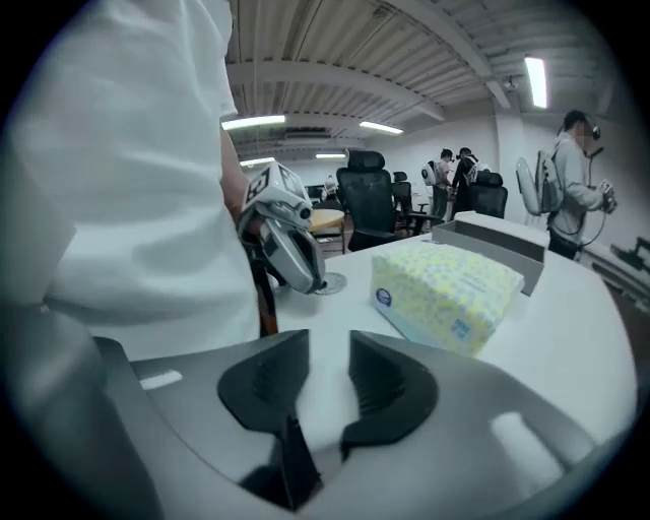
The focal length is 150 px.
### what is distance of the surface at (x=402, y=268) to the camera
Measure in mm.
131

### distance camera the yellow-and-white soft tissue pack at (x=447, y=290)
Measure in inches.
3.6

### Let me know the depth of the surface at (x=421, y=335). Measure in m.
0.116

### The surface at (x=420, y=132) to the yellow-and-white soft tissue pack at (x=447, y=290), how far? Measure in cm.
490.1

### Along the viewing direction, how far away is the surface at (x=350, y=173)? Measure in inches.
37.6

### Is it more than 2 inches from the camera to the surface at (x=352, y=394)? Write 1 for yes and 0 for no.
1

